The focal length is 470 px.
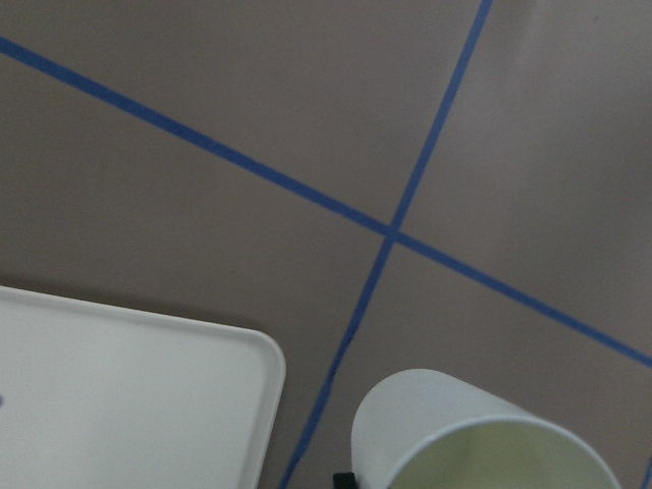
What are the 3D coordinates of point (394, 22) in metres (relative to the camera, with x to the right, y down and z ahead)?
(0.059, -0.195, 0.411)

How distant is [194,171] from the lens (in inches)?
14.29

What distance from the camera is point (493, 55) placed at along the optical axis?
1.455 ft

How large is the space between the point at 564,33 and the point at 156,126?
15.74 inches

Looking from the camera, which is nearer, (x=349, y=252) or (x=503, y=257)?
(x=349, y=252)

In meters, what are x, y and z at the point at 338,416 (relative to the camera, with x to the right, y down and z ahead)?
(0.010, 0.144, 0.405)

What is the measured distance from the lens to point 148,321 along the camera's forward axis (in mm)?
353

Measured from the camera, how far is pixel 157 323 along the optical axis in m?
0.355

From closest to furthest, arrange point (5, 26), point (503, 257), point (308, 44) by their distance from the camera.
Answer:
1. point (5, 26)
2. point (308, 44)
3. point (503, 257)

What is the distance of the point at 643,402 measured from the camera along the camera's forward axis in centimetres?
51.5

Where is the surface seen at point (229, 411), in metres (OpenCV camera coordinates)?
(-0.076, 0.129, 0.372)

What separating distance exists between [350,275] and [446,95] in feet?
0.610

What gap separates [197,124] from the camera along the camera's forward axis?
363 mm

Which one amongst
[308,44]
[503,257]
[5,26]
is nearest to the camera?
[5,26]

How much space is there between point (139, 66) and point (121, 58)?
0.042ft

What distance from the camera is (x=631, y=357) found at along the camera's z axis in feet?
1.663

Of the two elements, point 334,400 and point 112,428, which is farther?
point 334,400

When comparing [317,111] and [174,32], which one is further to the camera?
[317,111]

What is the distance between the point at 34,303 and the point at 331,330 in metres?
0.222

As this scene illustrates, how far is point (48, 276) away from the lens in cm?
33.4

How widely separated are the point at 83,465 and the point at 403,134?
1.185ft

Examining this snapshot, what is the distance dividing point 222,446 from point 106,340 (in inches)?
4.76

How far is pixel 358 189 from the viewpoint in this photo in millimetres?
405
